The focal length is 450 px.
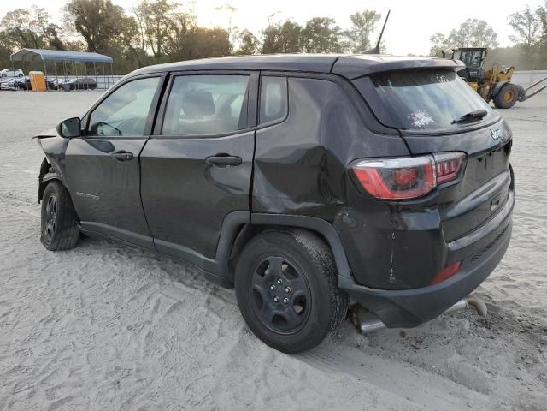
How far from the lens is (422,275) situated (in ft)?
7.43

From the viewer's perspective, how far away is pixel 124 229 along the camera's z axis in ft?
12.0

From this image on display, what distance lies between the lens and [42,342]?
289 centimetres

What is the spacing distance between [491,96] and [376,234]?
18735mm

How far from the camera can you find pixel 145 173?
328cm

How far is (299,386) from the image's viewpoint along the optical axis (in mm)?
2492

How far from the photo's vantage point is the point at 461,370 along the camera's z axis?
2.61 m

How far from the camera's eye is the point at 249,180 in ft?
8.71

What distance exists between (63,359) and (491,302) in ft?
9.61

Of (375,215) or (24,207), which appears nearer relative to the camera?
(375,215)

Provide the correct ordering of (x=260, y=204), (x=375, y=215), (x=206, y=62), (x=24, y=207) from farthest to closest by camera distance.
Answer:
(x=24, y=207) > (x=206, y=62) > (x=260, y=204) > (x=375, y=215)

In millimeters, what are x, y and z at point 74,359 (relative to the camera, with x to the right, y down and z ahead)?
(-1198, 925, 2723)

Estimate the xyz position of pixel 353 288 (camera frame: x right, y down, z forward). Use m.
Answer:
(0.43, 0.45, 2.42)

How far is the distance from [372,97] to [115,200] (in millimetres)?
2247

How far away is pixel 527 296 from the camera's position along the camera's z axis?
3385 mm

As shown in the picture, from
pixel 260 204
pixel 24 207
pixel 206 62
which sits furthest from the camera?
pixel 24 207

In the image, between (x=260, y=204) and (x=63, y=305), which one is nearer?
(x=260, y=204)

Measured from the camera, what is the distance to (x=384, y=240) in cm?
224

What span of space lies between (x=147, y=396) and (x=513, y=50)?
6920 centimetres

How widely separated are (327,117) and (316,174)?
0.99 ft

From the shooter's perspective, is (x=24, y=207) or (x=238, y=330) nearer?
(x=238, y=330)

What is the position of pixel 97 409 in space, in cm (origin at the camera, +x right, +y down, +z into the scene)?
(-91, 105, 233)

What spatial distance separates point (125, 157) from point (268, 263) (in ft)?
4.76
